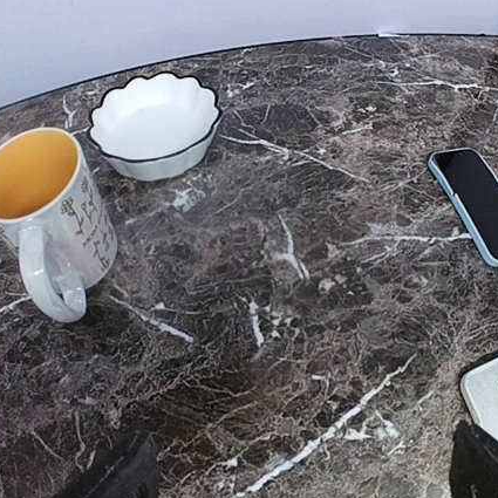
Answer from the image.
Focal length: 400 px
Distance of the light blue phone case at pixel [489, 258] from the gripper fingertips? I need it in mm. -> 347
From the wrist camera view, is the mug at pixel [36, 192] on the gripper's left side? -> Yep.
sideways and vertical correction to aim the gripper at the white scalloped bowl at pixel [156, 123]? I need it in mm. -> left by 160 / up by 38
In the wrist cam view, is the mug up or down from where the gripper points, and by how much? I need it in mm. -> up by 9
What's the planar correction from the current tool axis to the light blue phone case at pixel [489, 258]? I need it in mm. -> right by 192 / down by 82
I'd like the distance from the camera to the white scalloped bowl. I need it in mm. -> 416
